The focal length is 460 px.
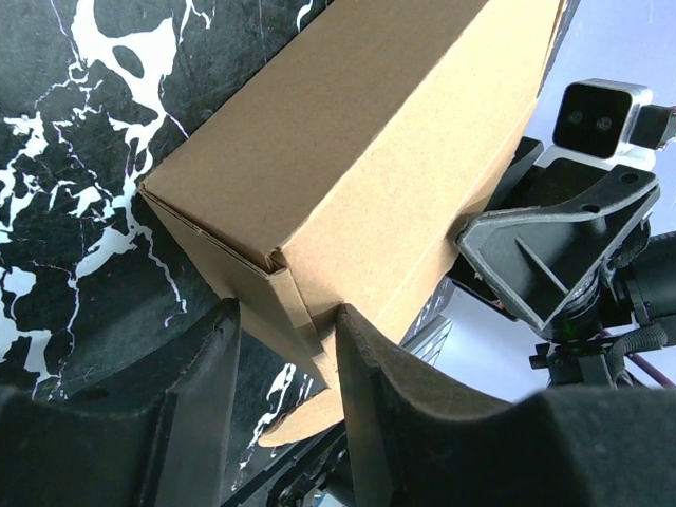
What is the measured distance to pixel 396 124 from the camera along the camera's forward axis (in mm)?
121

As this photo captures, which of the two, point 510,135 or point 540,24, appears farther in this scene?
point 510,135

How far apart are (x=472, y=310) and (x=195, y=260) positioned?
1.815 feet

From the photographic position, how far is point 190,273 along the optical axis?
0.156 m

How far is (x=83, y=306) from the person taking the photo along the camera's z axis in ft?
0.401

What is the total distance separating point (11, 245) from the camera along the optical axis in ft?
0.321

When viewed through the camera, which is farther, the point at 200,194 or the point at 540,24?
the point at 540,24

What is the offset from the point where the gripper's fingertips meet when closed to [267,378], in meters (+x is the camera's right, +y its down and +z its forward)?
(-0.021, 0.049, 0.098)

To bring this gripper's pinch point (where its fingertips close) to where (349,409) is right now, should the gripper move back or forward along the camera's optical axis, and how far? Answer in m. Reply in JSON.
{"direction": "back", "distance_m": 0.035}

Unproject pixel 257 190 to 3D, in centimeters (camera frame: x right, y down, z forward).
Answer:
(-2.0, -1.5, 11.2)

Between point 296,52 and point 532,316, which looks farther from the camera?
point 532,316

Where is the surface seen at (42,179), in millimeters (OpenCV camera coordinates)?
(-68, -17, 98)

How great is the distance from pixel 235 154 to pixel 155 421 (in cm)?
7.9

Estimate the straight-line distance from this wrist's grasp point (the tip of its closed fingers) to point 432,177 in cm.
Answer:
6.7

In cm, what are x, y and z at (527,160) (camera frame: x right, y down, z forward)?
(11.4, -5.7, 28.8)

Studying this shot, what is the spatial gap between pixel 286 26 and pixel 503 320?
556mm

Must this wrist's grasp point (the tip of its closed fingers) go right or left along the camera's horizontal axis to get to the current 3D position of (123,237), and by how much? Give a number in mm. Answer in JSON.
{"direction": "left", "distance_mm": 44}

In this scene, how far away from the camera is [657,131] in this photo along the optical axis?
11.07 inches

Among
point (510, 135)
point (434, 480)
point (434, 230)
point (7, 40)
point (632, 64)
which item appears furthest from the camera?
point (632, 64)

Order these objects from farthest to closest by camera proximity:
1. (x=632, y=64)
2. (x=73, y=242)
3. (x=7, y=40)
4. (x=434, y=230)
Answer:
(x=632, y=64), (x=434, y=230), (x=73, y=242), (x=7, y=40)

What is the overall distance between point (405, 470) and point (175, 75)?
10.7cm

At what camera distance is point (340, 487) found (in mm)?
417

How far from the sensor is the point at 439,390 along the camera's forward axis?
7.9cm

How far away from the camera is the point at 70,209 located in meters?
0.107

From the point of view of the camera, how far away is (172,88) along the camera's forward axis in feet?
0.385

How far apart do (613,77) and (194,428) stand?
1.856ft

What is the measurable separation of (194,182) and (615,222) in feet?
0.722
